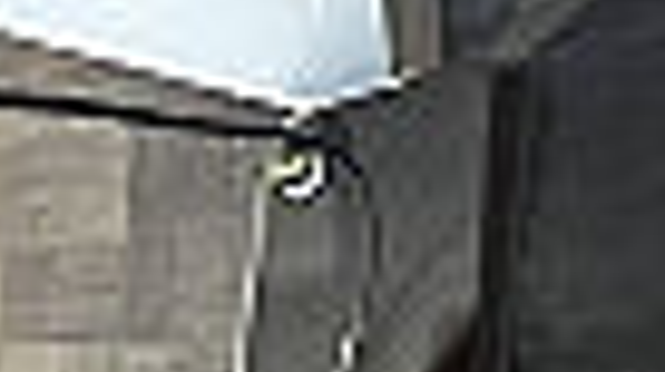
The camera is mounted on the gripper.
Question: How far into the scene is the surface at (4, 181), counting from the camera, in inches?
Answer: That's 60.2 inches.

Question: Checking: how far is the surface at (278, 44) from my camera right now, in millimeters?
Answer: I'd estimate 872 millimeters.

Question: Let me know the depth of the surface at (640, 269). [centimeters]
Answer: I'd estimate 52.1 centimeters.

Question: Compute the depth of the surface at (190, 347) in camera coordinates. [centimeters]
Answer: Looks like 111.2 centimeters.

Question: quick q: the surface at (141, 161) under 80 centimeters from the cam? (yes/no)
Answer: no

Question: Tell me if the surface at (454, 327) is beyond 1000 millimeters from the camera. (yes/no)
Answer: no

